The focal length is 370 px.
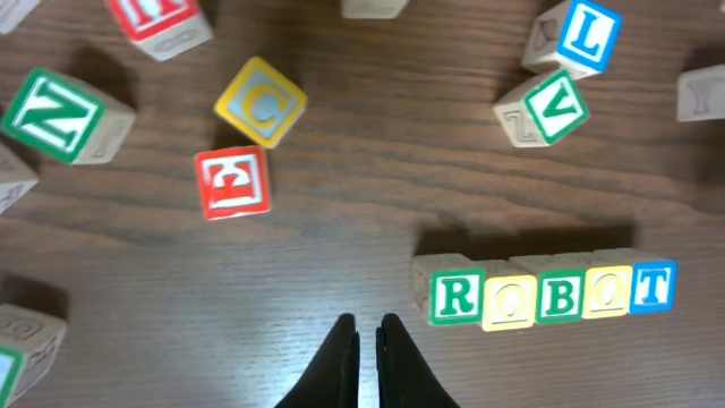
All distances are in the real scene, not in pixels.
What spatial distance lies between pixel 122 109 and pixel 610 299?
0.273 meters

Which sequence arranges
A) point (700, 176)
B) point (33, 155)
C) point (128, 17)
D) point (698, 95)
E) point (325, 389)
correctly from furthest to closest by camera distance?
point (700, 176), point (698, 95), point (33, 155), point (128, 17), point (325, 389)

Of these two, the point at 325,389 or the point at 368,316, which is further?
the point at 368,316

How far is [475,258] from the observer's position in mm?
223

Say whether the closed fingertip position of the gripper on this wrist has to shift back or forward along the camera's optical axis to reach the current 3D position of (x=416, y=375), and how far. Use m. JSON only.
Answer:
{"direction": "back", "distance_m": 0.032}

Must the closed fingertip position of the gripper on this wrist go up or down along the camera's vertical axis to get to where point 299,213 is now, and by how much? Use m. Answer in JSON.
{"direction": "up", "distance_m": 0.029}

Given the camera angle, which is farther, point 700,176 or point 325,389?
point 700,176

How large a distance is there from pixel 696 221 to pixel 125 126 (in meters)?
0.352

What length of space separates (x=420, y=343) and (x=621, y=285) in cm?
12.0

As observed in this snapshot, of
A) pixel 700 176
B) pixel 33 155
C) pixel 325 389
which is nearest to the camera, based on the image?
pixel 325 389

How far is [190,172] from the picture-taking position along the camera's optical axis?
0.616ft

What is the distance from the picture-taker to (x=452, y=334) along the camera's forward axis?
0.227 meters

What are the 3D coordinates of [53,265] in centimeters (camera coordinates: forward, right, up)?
(18.2, -15.6, -3.1)

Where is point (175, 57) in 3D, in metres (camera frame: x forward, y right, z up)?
(0.179, -0.093, 0.072)

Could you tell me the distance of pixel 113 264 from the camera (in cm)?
18.7

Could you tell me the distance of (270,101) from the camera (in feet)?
0.530

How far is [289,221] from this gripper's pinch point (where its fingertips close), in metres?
0.115

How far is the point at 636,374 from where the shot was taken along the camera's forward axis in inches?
10.13

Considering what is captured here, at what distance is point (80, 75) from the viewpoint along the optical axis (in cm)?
17.3

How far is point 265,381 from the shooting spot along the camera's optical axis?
0.687 ft

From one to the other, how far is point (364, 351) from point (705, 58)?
0.928 ft

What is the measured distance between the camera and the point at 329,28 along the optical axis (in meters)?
0.190

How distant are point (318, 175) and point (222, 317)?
0.309 ft

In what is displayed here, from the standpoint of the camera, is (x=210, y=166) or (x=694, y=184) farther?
(x=694, y=184)

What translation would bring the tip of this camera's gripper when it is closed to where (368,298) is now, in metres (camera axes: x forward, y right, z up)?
(0.119, 0.003, -0.021)

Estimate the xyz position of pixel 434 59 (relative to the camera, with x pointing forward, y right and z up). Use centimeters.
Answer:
(20.2, 3.8, 8.0)

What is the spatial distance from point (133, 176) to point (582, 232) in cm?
26.2
